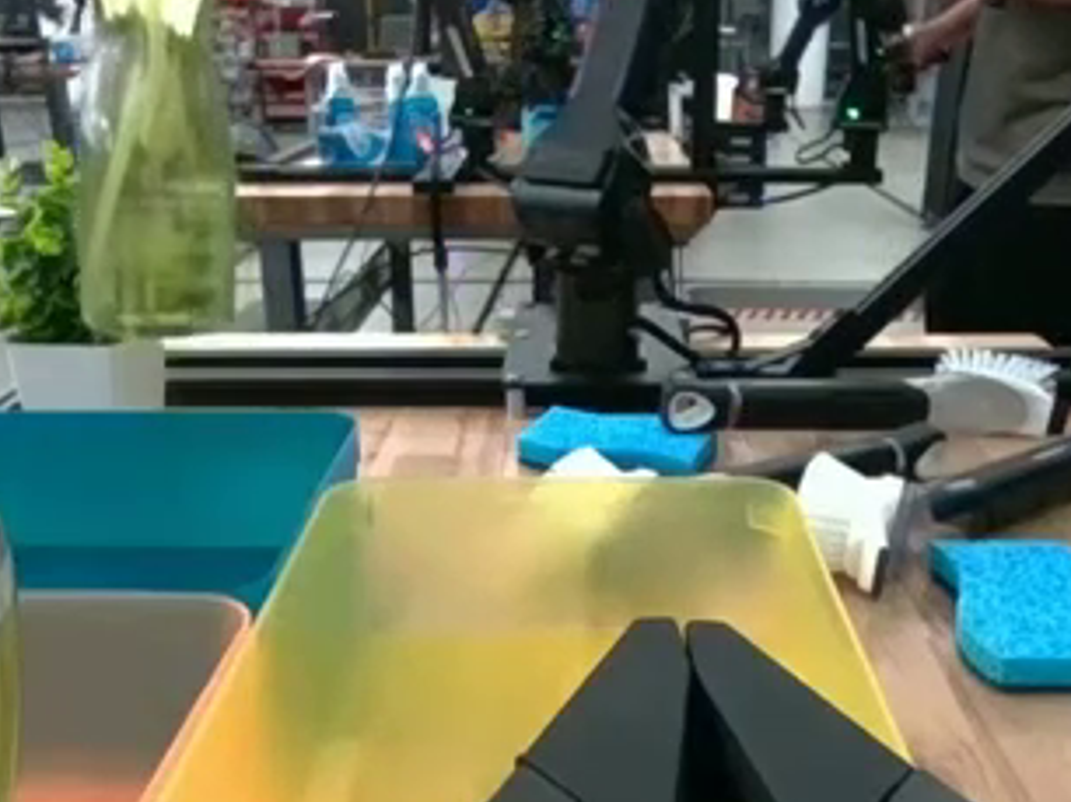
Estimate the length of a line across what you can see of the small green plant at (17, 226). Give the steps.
Actual size ≈ 11.3 cm
Endpoints: (9, 161), (34, 342)
Apparent size = √((34 - 9)² + (342 - 161)²) = 183 px
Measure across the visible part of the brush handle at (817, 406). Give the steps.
Actual size ≈ 17.9 cm
Endpoints: (663, 406), (929, 406)
Apparent size = 929 - 663 = 266 px
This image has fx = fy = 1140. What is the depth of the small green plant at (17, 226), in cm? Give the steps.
Depth = focal length · actual size / apparent size = 1140 · 11.3 / 183 = 70.4 cm
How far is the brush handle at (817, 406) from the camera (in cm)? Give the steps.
Depth = focal length · actual size / apparent size = 1140 · 17.9 / 266 = 76.7 cm
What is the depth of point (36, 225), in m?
0.686
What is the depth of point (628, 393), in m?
0.772
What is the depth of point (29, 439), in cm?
53.7
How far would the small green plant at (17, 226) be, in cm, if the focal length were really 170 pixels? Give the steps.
Depth = focal length · actual size / apparent size = 170 · 11.3 / 183 = 10.5 cm
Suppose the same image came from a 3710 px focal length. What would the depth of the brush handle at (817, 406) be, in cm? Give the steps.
Depth = focal length · actual size / apparent size = 3710 · 17.9 / 266 = 249.7 cm
